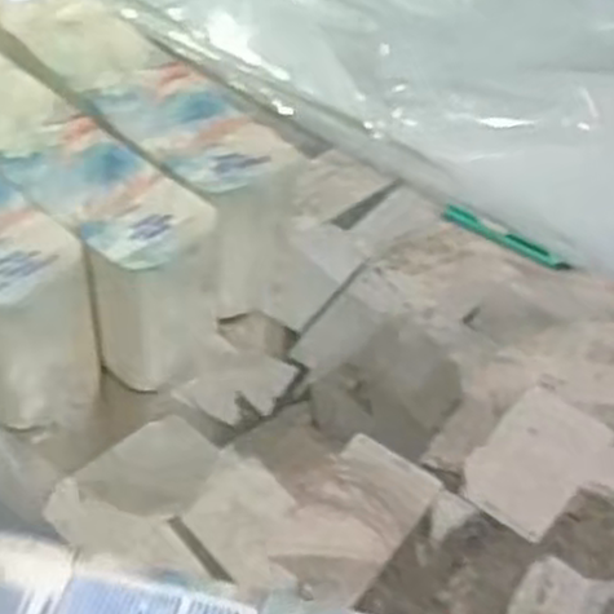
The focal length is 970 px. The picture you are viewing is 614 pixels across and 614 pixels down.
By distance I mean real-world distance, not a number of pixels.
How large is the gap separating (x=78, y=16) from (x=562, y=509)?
0.59 m

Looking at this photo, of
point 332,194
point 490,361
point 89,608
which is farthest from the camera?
point 332,194

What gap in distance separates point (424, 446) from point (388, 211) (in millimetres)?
269

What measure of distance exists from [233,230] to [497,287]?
0.24m

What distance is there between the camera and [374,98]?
0.97m

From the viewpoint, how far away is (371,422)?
29.33 inches

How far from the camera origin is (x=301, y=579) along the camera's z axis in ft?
2.12

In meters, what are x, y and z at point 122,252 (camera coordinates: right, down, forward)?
(-0.126, -0.036, 0.660)

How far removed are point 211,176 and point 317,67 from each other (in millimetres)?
363

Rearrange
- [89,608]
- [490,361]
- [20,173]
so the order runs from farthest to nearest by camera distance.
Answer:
[490,361] → [20,173] → [89,608]

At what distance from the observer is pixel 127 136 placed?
2.503ft

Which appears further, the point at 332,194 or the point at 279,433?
the point at 332,194

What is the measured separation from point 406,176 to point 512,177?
113 millimetres

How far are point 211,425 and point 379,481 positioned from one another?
0.439 ft

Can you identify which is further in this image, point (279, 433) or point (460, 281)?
point (460, 281)

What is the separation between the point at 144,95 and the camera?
0.81 m

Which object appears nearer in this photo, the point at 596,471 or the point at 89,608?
the point at 89,608

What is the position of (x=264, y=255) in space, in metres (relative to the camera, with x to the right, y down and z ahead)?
(-0.034, -0.040, 0.770)

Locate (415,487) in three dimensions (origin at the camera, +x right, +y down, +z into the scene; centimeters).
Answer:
(7.9, 13.2, 70.4)

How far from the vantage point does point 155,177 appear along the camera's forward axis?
720mm

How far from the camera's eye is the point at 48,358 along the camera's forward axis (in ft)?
2.27

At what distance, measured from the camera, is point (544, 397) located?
0.78m

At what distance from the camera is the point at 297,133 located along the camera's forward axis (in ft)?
3.25
